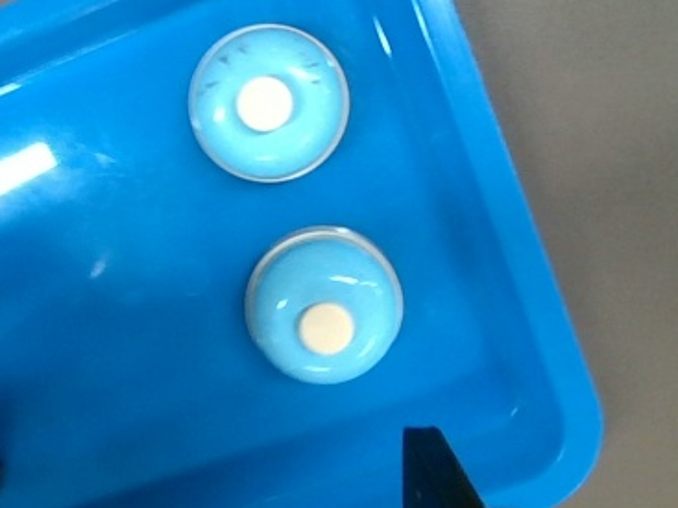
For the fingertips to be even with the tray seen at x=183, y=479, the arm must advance 15 cm.
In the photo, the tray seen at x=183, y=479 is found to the left of the gripper.
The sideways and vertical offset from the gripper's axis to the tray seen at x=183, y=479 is 1 cm to the left and 9 cm down.
